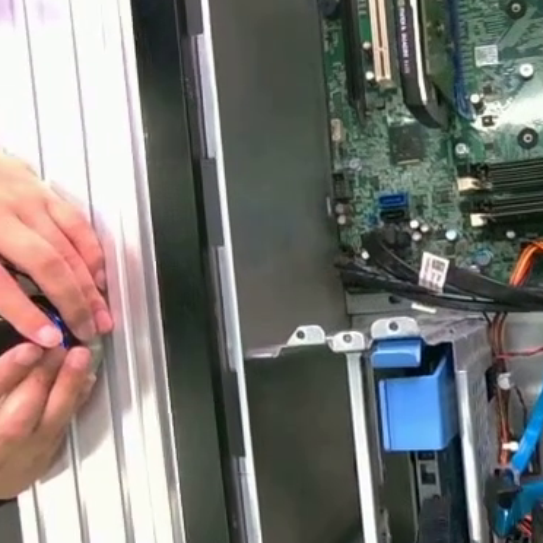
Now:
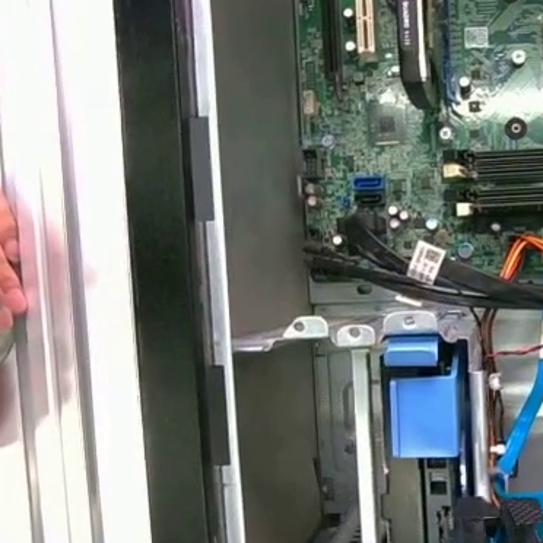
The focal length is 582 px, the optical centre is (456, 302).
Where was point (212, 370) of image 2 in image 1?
[227, 375]
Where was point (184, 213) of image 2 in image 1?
[198, 241]
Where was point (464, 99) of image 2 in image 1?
[478, 115]
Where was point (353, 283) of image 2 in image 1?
[383, 294]
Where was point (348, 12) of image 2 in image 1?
[366, 44]
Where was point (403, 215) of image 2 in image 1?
[424, 228]
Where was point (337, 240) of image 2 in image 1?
[365, 254]
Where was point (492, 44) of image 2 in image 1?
[501, 60]
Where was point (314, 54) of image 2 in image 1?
[340, 85]
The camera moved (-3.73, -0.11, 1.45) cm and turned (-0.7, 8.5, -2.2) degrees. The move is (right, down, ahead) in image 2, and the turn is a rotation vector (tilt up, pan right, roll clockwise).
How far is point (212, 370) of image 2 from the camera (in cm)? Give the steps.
Same point in image 1: (227, 375)
Lens distortion: small
Without the rotation = (227, 375) rotated by (0.7, -8.5, 2.2) degrees = (118, 362)
Shift in x = 118 − 212 = -94 px
Pixels from centre = 118 − 456 = -338 px
Depth = (focal length × move right − pixels from centre × move ahead) ÷ shift = (582 × (-3.73) − (-338) × 1.45) ÷ (-94) = (-2170.86 − (-490.1)) ÷ (-94) = -1680.76 ÷ (-94) = 17.9 cm
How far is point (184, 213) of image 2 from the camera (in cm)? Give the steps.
Same point in image 1: (198, 241)
Lens distortion: small
Without the rotation = (198, 241) rotated by (0.7, -8.5, 2.2) degrees = (89, 216)
Shift in x = 89 − 184 = -95 px
Pixels from centre = 89 − 456 = -367 px
Depth = (focal length × move right − pixels from centre × move ahead) ÷ shift = (582 × (-3.73) − (-367) × 1.45) ÷ (-95) = (-2170.86 − (-532.15)) ÷ (-95) = -1638.71 ÷ (-95) = 17.2 cm
